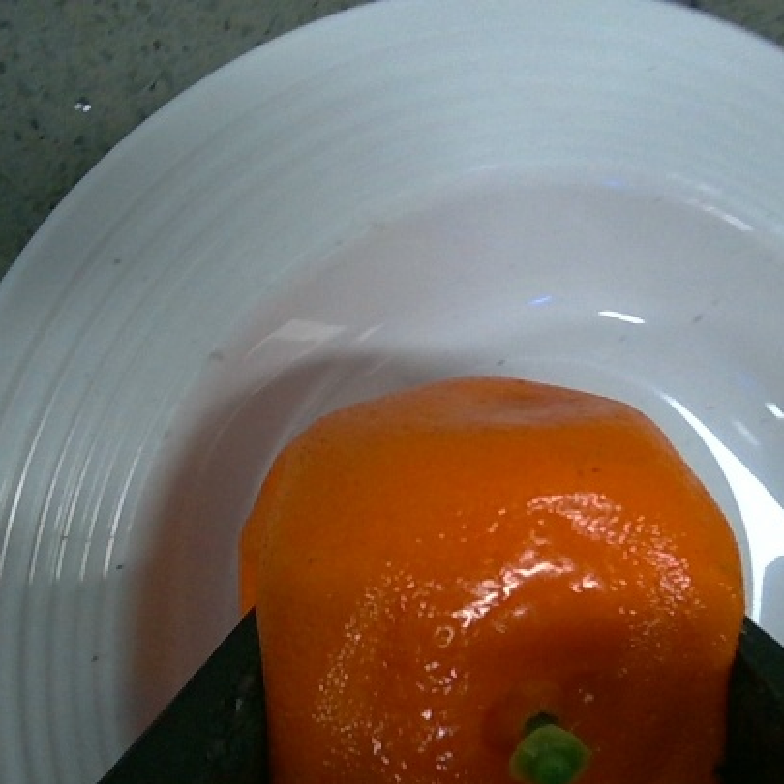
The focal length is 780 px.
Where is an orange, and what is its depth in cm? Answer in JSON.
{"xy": [482, 560], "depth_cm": 7.6}
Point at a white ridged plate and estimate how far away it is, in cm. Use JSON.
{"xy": [616, 198], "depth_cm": 14.2}
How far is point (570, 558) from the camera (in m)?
0.08
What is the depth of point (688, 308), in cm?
15.4
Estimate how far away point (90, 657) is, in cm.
11.4
